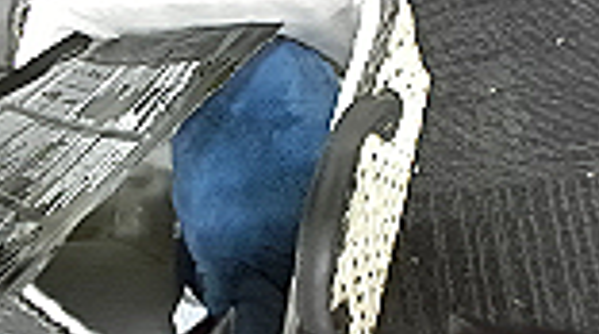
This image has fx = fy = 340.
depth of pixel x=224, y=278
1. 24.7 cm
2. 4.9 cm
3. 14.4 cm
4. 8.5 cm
1
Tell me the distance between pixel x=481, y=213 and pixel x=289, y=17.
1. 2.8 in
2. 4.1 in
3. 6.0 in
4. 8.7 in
4
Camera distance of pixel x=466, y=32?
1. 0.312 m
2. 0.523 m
1
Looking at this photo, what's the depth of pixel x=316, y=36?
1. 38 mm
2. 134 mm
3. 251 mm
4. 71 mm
3
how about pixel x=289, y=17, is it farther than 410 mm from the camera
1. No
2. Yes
1
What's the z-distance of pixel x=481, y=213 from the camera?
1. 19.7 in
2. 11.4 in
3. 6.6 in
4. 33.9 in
2
